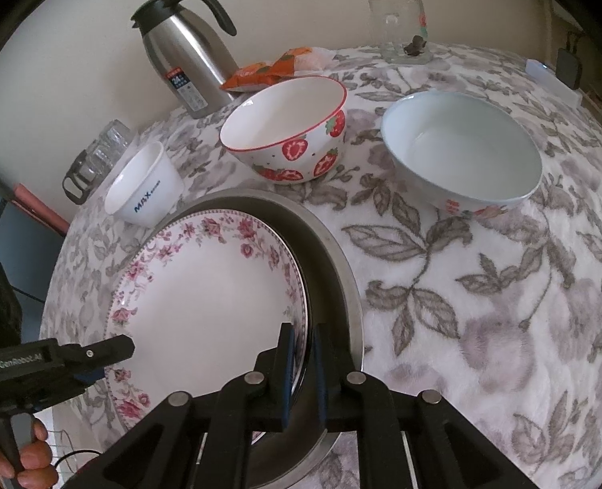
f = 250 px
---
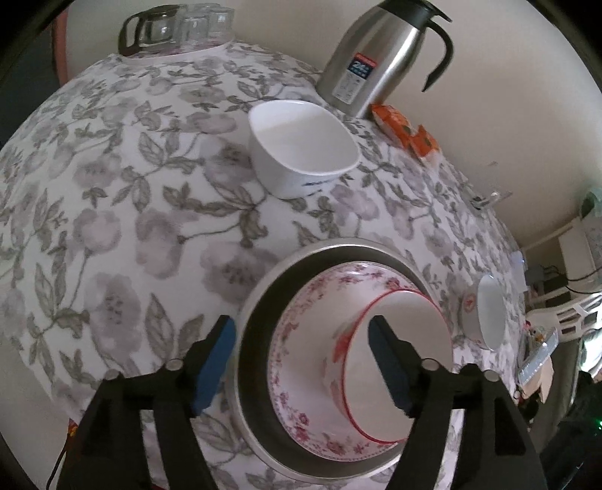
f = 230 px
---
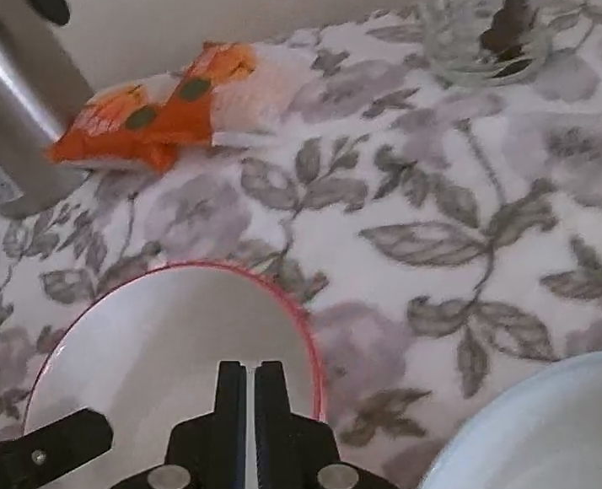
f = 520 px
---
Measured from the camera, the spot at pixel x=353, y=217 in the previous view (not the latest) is 25.8 cm away.
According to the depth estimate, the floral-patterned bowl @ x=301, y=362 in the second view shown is 17.7 cm from the camera.
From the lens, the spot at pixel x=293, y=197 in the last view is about 28.3 cm away.
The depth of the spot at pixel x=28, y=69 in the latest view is 31.3 cm.
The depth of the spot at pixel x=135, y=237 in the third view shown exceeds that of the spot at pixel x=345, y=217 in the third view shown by 4.3 cm.
